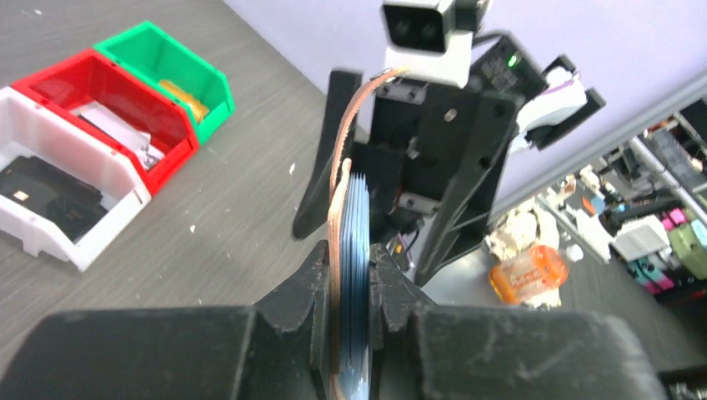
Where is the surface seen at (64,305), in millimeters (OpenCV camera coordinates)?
(-309, 110, 382)

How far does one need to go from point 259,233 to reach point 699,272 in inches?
202.01

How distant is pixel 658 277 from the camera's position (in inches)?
158.03

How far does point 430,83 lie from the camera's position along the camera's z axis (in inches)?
9.37

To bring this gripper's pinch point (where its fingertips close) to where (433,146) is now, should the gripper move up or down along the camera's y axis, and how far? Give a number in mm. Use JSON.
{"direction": "up", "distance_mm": 57}

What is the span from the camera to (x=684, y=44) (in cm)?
62.8

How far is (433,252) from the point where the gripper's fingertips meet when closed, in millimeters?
67

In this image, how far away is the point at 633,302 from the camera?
375.9 centimetres

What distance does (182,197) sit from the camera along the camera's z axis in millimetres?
526

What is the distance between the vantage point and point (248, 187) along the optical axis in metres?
0.60

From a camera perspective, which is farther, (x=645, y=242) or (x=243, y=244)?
(x=645, y=242)

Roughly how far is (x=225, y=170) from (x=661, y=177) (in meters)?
0.98

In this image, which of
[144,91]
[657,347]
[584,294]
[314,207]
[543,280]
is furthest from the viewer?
[657,347]

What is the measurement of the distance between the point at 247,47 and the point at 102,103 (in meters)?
0.37

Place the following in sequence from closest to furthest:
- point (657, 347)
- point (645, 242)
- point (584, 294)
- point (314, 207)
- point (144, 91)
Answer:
point (314, 207)
point (144, 91)
point (584, 294)
point (657, 347)
point (645, 242)

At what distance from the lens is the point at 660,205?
3.904 feet

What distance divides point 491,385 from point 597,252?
5.246ft

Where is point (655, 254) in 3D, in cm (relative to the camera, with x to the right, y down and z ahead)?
(335.7, 57.9, 395.2)

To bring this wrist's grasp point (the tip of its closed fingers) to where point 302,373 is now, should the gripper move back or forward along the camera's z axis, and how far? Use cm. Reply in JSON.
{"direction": "back", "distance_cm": 10.1}

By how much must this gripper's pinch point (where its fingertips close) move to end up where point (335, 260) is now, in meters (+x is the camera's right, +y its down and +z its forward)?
(-0.003, 0.000, -0.039)

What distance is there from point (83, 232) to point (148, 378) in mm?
495

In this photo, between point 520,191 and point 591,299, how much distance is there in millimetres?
3026

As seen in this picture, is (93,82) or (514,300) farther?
(514,300)

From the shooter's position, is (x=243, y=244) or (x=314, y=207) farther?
(x=243, y=244)

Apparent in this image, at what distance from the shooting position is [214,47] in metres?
0.74

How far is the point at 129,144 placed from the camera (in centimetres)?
51.3

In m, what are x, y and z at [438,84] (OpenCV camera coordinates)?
(0.056, -0.077, 0.236)
